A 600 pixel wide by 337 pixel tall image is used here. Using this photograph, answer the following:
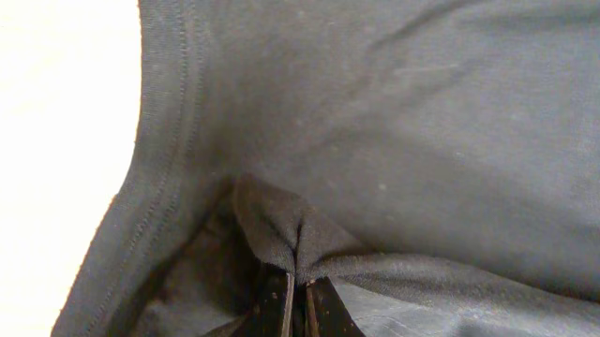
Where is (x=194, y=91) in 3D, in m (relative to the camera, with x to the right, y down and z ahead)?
(-0.053, -0.039, 0.151)

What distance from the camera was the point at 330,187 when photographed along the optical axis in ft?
0.52

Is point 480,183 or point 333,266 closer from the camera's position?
point 333,266

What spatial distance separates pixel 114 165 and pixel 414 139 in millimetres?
154

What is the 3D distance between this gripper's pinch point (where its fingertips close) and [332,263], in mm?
50

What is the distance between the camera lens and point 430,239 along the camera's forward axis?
0.561 ft

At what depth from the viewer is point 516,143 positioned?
0.574ft

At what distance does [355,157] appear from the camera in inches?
6.38

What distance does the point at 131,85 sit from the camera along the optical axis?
14.5cm

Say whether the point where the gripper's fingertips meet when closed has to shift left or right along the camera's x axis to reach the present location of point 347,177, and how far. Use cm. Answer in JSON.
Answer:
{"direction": "right", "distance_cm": 2.5}

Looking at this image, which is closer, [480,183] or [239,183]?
[239,183]

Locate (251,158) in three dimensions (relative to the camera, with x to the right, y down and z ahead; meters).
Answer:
(-0.026, -0.005, 0.156)

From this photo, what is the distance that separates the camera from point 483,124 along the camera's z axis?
0.562 ft

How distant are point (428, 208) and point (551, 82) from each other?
105 mm

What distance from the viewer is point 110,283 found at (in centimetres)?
15.0

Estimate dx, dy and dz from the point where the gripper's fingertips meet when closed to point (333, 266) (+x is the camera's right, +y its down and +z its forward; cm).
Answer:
(1.6, 1.1, 4.6)

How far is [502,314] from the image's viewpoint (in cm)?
16.6

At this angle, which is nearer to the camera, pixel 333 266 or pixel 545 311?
pixel 333 266

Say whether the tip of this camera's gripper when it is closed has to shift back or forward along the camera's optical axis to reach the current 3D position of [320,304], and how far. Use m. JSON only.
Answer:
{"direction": "back", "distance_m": 0.030}

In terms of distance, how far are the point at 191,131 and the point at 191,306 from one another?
0.279ft

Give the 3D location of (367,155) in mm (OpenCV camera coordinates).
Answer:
(35, -7, 163)

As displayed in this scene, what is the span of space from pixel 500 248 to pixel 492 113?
7.9cm

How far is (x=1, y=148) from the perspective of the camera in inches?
5.49

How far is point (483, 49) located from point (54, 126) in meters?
0.23
